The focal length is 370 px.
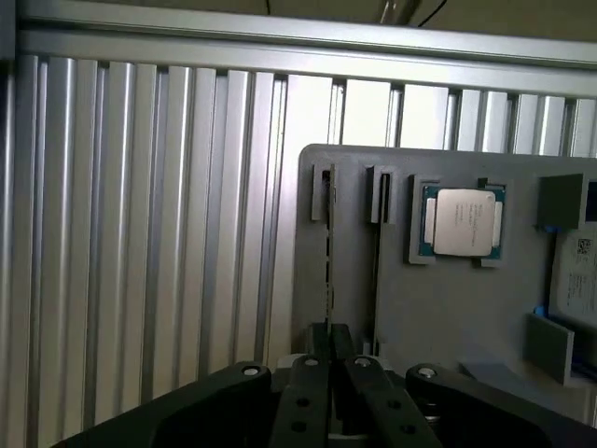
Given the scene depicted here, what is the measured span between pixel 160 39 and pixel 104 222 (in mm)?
130

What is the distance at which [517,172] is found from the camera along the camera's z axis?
244mm

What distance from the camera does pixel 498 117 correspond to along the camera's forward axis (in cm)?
24.9

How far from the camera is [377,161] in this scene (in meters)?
0.24

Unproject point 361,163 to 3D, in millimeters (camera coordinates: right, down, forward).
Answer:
(42, -43, 244)

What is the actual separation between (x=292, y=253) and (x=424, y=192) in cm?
9.5

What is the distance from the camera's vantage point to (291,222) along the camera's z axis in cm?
25.0

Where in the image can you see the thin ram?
[328, 253]

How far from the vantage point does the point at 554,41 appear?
24.7cm

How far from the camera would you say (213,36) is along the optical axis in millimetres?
246

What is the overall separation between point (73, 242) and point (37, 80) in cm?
11.2

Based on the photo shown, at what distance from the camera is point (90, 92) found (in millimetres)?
247

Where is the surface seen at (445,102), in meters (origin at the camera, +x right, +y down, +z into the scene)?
(0.101, -0.086, 0.248)

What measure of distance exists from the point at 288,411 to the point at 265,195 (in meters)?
0.18

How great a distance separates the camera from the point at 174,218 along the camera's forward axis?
9.89 inches
